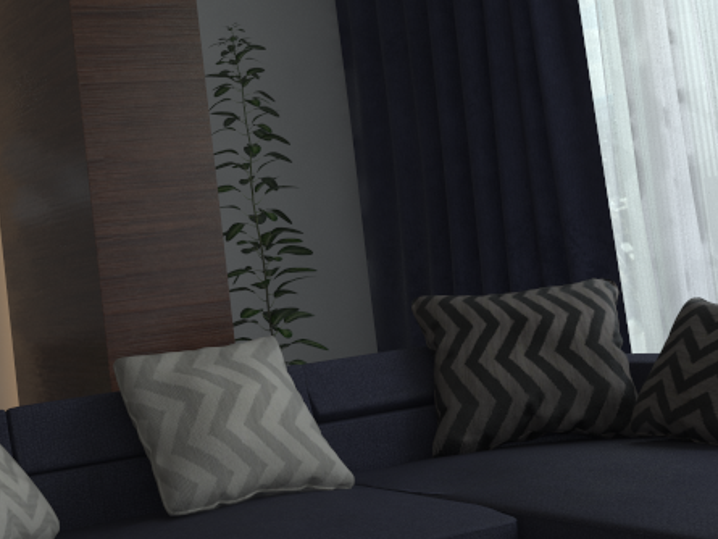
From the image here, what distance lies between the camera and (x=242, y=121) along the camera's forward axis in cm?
603

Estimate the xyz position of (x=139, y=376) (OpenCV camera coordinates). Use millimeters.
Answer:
(-542, 264, 3508)

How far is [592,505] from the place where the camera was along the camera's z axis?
298cm

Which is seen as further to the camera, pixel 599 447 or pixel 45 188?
pixel 45 188

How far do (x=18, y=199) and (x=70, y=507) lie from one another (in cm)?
205

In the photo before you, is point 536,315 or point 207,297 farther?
point 207,297

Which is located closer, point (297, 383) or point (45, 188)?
point (297, 383)

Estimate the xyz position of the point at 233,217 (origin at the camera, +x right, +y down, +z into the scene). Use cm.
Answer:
(-53, -22, 598)

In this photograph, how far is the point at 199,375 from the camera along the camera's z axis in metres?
3.52

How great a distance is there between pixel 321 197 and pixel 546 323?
94.1 inches

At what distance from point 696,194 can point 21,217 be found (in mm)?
2406

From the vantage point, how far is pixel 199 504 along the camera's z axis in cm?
334

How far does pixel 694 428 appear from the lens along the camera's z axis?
3.51 metres

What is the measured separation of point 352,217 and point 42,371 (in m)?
1.68

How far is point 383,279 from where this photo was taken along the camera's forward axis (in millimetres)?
6187

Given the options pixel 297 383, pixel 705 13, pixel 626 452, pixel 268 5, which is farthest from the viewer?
pixel 268 5

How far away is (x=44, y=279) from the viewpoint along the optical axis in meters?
5.06

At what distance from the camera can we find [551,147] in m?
5.08

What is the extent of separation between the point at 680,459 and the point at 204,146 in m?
2.13

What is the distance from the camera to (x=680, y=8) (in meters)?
4.59

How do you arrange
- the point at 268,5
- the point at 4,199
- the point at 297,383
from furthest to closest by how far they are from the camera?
the point at 268,5 → the point at 4,199 → the point at 297,383

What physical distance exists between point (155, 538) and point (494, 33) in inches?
109

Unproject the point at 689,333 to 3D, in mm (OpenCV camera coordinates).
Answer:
(840, 160, 3687)
